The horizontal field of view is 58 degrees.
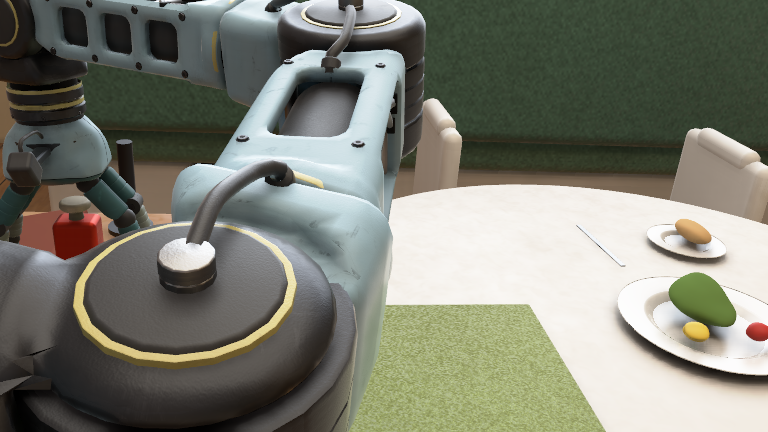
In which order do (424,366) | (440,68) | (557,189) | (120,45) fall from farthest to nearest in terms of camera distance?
(440,68)
(557,189)
(424,366)
(120,45)

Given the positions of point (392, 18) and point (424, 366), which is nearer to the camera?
point (392, 18)

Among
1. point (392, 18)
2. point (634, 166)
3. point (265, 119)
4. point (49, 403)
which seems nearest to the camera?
point (49, 403)

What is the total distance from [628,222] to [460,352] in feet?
2.206

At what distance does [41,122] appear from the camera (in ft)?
1.905

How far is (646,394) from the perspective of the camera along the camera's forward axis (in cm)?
94.1

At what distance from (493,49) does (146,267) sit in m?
2.384

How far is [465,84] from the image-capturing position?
8.188ft

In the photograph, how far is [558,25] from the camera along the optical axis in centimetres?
245.2

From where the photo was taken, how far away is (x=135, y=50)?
1.671ft

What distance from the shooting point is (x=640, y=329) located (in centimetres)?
105.9

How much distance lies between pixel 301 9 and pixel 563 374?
69.1 centimetres

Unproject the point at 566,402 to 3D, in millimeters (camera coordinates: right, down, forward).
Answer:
(235, 240, 900)

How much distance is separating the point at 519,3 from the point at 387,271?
7.604 ft

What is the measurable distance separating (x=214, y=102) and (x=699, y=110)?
1.798 meters

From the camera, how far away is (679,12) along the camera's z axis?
8.165 ft

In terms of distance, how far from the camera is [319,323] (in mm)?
193

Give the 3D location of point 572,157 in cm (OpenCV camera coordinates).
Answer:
(74.9, -23.2, 277.9)

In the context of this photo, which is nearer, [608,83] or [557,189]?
[557,189]

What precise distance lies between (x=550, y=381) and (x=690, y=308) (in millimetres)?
295

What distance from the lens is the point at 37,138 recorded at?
58.3cm

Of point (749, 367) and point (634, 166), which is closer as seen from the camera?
point (749, 367)

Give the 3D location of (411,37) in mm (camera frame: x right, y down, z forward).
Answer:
(16, -104, 408)
